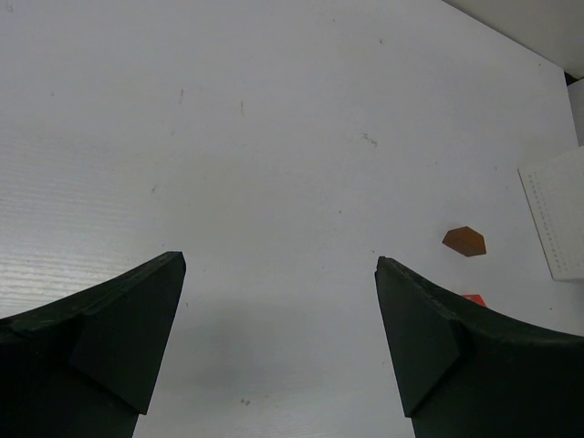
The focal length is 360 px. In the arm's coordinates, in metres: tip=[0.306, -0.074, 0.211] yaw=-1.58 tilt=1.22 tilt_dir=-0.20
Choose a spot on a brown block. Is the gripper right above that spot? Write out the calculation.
Brown block: pixel (465, 241)
Going straight down, the gripper lands at: (181, 295)
Offset right in the picture ≈ 0.349 m
Offset up in the picture ≈ 0.085 m
Picture right, in the arm's axes = (cos(yaw), sin(yaw)) = (cos(-1.58), sin(-1.58)) = (-0.009, -1.000)
Picture up, in the arm's axes = (-sin(yaw), cos(yaw)) = (1.000, -0.009)
Move = offset right * picture right + offset up * picture up = 0.349 * (-0.009, -1.000) + 0.085 * (1.000, -0.009) = (0.082, -0.350) m
New position = tip + move = (0.306, -0.074) + (0.082, -0.350) = (0.388, -0.424) m
Distance to move = sqrt(0.082^2 + (-0.350)^2) = 0.359 m
Lined up (within 0.02 m)? 0.359 >= 0.02, so no
